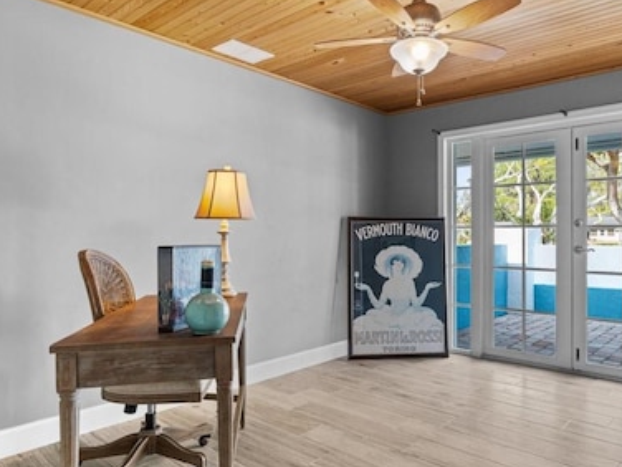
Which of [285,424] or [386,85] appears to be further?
[386,85]

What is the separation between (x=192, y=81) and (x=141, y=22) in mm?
490

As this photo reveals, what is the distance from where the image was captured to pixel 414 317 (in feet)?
14.1

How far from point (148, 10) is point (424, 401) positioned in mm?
2977

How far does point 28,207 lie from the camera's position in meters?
2.76

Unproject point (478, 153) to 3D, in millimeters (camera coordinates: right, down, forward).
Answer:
(1582, -750, 4232)

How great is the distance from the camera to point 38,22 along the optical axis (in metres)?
2.79

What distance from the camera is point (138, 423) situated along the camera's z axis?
3.07 meters

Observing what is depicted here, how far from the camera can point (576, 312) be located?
3.59 m

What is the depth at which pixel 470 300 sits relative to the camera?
4276 millimetres

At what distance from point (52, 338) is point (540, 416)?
9.45 ft

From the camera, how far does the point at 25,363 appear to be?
2.75 m

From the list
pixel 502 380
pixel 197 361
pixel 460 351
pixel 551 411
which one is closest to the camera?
pixel 197 361

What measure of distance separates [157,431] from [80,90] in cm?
195

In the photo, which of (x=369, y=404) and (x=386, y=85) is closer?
(x=369, y=404)

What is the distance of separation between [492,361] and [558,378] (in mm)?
641

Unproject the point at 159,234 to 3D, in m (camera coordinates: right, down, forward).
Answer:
(-0.96, 0.00, 3.24)

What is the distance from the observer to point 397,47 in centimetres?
223

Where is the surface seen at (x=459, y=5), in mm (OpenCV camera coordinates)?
(840, -1277, 2554)

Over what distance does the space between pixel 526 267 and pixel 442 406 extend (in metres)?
1.58

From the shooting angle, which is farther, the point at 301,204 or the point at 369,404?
the point at 301,204

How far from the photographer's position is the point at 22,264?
274 cm

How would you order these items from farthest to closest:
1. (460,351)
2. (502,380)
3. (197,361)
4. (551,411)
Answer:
(460,351) → (502,380) → (551,411) → (197,361)
